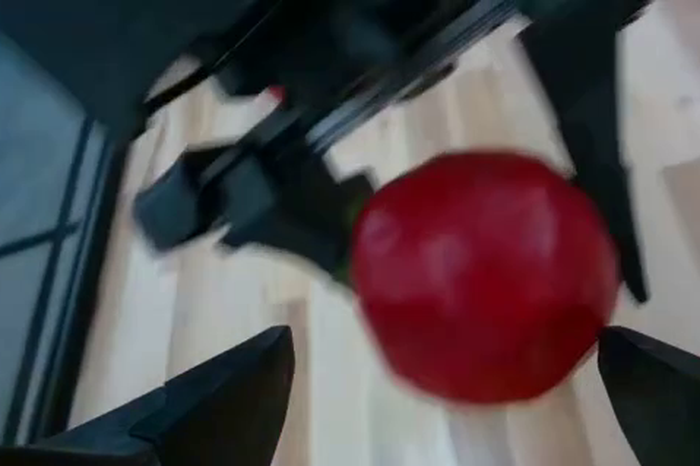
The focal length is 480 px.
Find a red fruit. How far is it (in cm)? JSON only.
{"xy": [484, 257], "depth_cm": 10.9}
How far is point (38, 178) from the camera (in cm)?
223.1
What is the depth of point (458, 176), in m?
0.12
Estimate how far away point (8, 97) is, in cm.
267.7
